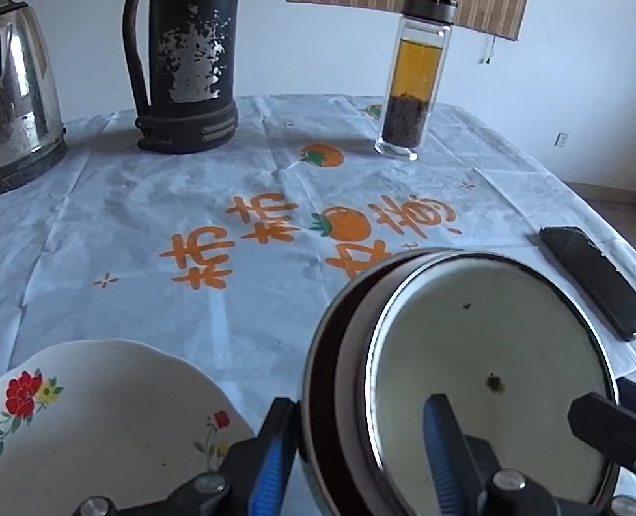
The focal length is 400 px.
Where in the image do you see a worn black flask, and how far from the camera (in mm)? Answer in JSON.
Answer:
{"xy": [189, 30], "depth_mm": 376}

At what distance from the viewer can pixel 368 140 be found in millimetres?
536

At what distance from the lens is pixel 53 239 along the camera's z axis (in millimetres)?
322

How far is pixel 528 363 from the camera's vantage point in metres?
0.15

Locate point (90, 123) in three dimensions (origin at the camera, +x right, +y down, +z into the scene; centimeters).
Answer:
(-38.1, -23.1, 55.9)

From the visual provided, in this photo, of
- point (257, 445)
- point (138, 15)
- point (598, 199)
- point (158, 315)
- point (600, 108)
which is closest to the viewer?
point (257, 445)

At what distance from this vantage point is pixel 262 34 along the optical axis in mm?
1539

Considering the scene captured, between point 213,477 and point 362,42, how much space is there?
1888 millimetres

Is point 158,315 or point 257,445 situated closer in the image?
point 257,445

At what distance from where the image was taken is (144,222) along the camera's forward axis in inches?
13.71

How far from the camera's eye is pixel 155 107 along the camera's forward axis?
43.7 cm

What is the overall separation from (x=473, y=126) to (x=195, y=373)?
0.67 m

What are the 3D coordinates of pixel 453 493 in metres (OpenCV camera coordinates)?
(0.029, 0.051, 0.073)

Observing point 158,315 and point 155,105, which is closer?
point 158,315

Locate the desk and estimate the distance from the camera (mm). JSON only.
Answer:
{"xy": [127, 231], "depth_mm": 336}

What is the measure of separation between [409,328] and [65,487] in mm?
192

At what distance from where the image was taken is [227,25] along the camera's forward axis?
1.313ft

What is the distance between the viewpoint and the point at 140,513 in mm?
69

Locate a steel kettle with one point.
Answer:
[6,95]

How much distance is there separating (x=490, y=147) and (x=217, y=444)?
60.4 centimetres

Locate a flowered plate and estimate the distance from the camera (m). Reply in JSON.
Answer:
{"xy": [69, 446], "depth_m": 0.166}

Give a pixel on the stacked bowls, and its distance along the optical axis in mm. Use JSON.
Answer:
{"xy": [492, 381], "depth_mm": 152}
